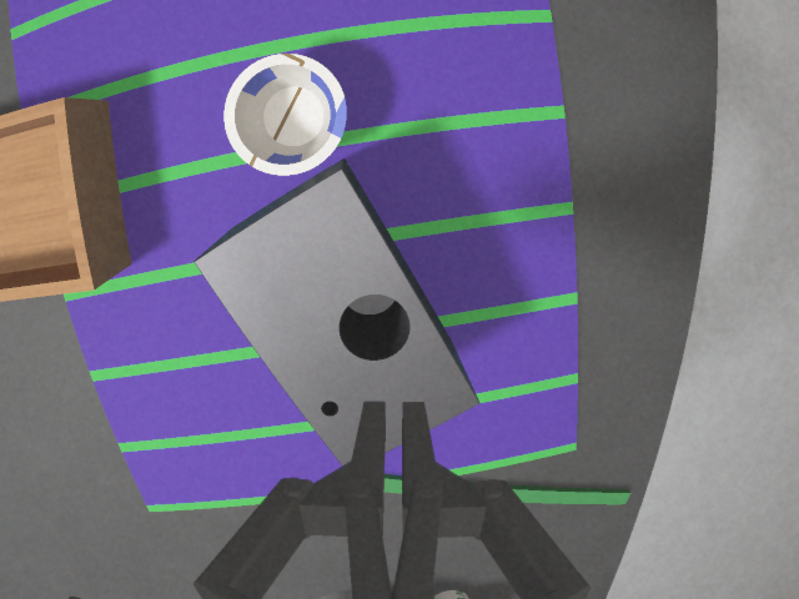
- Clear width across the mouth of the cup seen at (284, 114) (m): 0.045
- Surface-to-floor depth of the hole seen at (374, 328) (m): 0.055
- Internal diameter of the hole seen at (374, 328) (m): 0.029
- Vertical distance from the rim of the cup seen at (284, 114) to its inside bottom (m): 0.036
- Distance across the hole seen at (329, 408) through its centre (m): 0.008
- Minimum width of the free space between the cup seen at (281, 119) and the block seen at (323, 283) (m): 0.005
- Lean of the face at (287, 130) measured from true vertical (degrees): 90
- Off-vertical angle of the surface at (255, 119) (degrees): 14
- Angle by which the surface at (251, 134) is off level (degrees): 79
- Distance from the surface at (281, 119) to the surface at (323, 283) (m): 0.099
